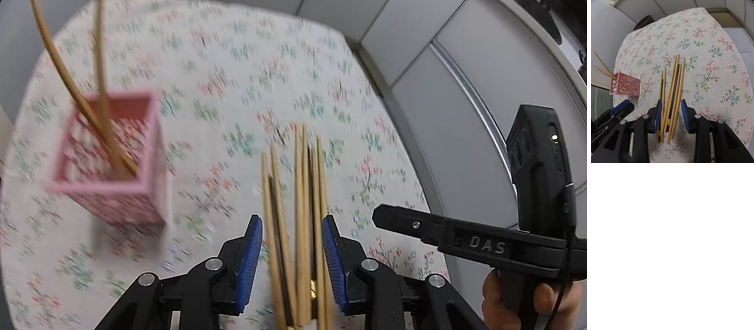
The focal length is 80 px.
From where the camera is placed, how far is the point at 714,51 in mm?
185

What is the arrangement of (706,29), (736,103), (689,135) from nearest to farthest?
(736,103)
(689,135)
(706,29)

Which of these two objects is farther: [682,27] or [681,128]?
[682,27]

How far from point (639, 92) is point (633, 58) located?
198 millimetres

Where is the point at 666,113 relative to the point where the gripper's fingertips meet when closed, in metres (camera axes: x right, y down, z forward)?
(-0.016, 0.048, 0.071)

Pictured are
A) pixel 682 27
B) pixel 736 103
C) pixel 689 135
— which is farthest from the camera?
pixel 682 27

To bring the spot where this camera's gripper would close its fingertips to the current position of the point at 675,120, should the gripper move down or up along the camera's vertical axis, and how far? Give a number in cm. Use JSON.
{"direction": "down", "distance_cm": 6.2}

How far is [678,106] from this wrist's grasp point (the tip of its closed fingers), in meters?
0.07

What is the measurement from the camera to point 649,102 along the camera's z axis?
9.58 inches

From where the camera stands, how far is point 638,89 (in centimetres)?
27.8

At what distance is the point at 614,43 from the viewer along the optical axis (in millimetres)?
516

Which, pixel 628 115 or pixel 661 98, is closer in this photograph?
pixel 661 98

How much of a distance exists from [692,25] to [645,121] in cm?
33.8

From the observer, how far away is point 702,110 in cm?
16.3

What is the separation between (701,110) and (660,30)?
1.234ft

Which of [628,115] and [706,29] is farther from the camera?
[628,115]

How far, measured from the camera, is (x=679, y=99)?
0.20 metres

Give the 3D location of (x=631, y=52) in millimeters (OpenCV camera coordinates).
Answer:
(-240, -176, 390)

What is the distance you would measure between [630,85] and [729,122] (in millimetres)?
316

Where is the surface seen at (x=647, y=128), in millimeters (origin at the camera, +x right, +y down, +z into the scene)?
(-24, 45, 62)

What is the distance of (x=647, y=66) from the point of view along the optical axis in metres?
0.29

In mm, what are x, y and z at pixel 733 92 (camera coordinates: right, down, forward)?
(143, 24, 138)

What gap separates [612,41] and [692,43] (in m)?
0.72

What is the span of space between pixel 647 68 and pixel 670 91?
0.461 feet

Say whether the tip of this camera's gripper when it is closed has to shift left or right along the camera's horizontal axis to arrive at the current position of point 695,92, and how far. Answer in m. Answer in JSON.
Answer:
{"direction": "right", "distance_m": 0.056}

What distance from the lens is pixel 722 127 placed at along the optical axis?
5.4 cm

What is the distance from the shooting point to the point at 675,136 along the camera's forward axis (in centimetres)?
17.1
